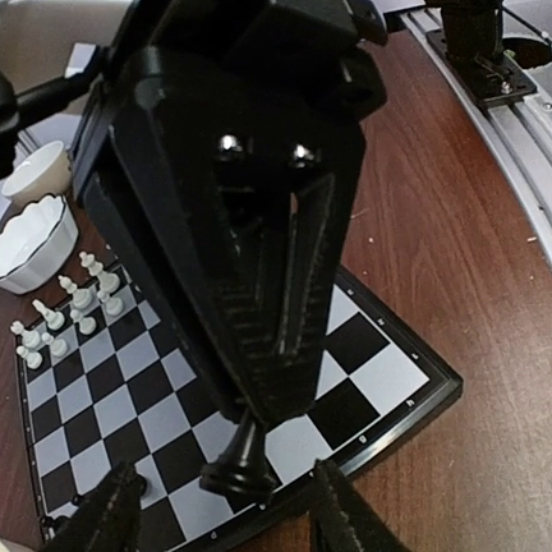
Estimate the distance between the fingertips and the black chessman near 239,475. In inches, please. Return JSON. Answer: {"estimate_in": 0.2}
